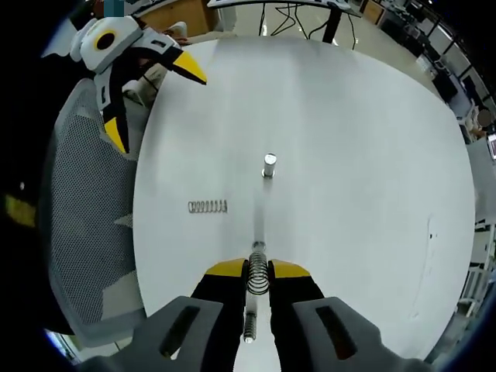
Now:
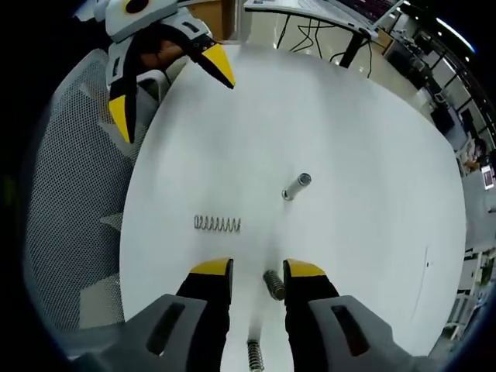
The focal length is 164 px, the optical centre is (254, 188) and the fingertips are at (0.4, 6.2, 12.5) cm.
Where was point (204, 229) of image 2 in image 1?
[197, 212]
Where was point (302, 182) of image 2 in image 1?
[268, 162]
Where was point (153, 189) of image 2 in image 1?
[154, 186]
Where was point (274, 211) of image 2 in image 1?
[256, 189]
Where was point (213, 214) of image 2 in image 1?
[203, 199]
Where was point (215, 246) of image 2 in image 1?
[207, 227]
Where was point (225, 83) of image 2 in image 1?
[199, 82]
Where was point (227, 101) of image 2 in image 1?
[209, 95]
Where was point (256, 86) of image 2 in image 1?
[233, 78]
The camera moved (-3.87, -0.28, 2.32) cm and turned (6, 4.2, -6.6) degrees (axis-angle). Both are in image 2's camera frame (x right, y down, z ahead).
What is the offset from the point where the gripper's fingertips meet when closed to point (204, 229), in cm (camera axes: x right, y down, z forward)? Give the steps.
Same point in image 1: (197, 212)
Lens distortion: small
Without the rotation = (197, 212) rotated by (-6, -4.2, 6.6) degrees = (178, 223)
Parallax in x = 178 - 204 = -26 px
Pixels from centre = 178 - 254 = -76 px
Depth = (focal length · move right - pixels from centre · move ahead) / parallax = (164 · (-3.87) - (-76) · 2.32) / (-26) = (-634.68 - (-176.32)) / (-26) = -458.36 / (-26) = 17.6 cm
Right of the camera ≈ -5.7 cm
Down from the camera ≈ 4.6 cm
From the fingertips = (right, down, depth) - fingertips = (-5.7, 4.6, 17.6) - (0.4, 6.2, 12.5) = (-6.1, -1.6, 5.1) cm
If I closed now, would that point be between the fingertips? no
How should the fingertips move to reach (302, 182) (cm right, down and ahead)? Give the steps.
Same point in image 1: (268, 162)
Lens distortion: small
Without the rotation = (268, 162) rotated by (-6, -4.2, 6.6) degrees = (258, 180)
Parallax in x = 258 - 302 = -44 px
Pixels from centre = 258 - 254 = 4 px
Depth = (focal length · move right - pixels from centre · move ahead) / parallax = (164 · (-3.87) - 4 · 2.32) / (-44) = (-634.68 - 9.28) / (-44) = -643.96 / (-44) = 14.6 cm
Right of the camera = (x - centre x) · depth / focal length = (302 - 254) · 14.6 / 164 = 4.3 cm
Down from the camera = (y - centre y) · depth / focal length = (182 - 188) · 14.6 / 164 = -0.5 cm
From the fingertips = (right, down, depth) - fingertips = (4.3, -0.5, 14.6) - (0.4, 6.2, 12.5) = (3.9, -6.7, 2.1) cm
If I closed now, would that point be between the fingertips? no
